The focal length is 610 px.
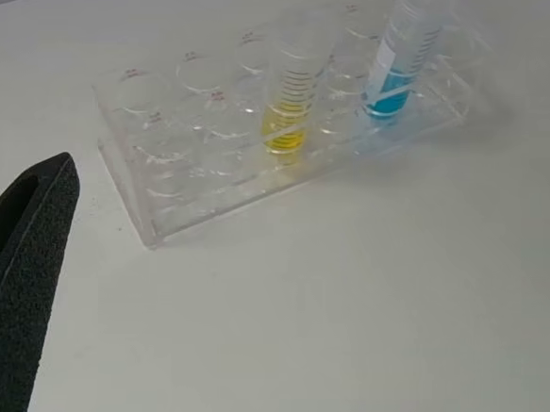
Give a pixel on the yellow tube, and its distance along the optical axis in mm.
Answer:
(290, 104), 345 mm

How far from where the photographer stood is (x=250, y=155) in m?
0.39

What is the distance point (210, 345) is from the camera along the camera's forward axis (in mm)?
337

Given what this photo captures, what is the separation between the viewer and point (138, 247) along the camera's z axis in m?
0.37

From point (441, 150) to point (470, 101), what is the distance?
5.5 centimetres

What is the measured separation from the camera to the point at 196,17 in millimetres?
484

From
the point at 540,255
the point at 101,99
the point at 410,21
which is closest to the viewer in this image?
the point at 410,21

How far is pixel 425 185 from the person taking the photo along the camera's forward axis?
0.41 meters

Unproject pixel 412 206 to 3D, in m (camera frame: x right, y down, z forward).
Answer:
(0.090, 0.000, 0.398)

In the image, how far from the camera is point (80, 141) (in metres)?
0.41

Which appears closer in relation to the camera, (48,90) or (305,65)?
(305,65)

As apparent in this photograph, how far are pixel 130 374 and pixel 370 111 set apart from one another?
0.22 metres

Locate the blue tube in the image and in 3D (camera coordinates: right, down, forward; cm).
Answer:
[402, 54], at (7.2, -8.7, 34.5)

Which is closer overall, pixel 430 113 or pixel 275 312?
pixel 275 312

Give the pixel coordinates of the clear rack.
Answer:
(165, 204)

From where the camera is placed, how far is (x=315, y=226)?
1.262ft

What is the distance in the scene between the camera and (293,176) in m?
0.40

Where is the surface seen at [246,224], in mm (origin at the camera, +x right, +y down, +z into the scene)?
(-18, 12, 382)

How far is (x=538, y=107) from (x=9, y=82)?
15.39 inches

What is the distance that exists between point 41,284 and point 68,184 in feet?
0.07
